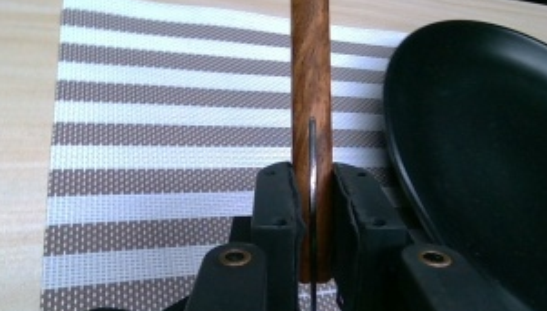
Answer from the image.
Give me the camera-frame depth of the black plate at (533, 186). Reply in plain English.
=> I'd estimate 8 inches.
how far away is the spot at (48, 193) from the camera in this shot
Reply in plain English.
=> Looks like 6 inches.
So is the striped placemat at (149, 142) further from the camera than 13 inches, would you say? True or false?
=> False.
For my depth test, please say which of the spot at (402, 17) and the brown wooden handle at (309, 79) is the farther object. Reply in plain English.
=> The spot at (402, 17) sits farther back.
